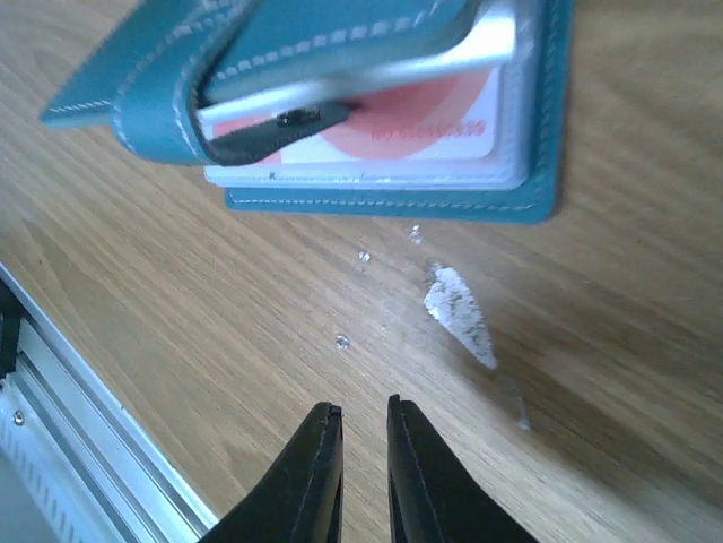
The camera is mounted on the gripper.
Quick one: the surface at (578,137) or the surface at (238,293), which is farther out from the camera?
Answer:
The surface at (238,293).
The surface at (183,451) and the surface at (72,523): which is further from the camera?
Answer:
The surface at (72,523).
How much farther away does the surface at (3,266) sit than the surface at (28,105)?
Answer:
44 mm.
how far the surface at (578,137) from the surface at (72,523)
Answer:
334 mm.
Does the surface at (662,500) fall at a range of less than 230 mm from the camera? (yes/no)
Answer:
Yes.
